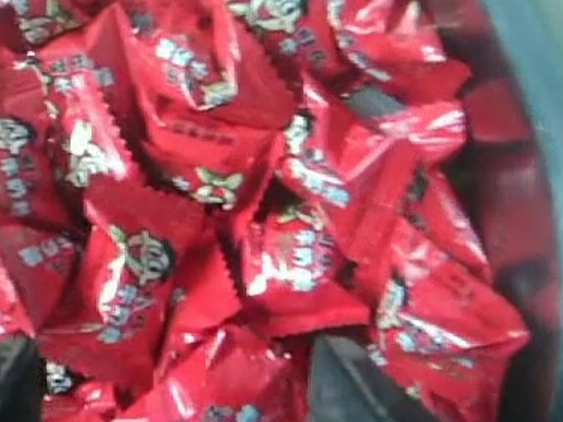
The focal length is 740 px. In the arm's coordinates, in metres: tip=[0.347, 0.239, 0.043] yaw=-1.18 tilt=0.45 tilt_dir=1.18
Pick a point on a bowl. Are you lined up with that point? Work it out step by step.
Bowl: at (523, 179)
Spot straight below the gripper: (230, 339)
Gap right in the picture ≈ 0.054 m
Gap up in the picture ≈ 0.035 m
Picture right, in the arm's axes = (cos(yaw), sin(yaw)) = (cos(-1.18), sin(-1.18)) = (0.381, -0.925)
Picture up, in the arm's axes = (-sin(yaw), cos(yaw)) = (0.925, 0.381)
Move = gap right × picture right + gap up × picture up = 0.054 × (0.381, -0.925) + 0.035 × (0.925, 0.381) = (0.053, -0.037) m
Goal = tip + move = (0.347, 0.239) + (0.053, -0.037) = (0.400, 0.202) m
Length of the move = √(0.053² + (-0.037)²) = 0.065 m
Lined up (within 0.02 m)? 0.065 ≥ 0.02, so no
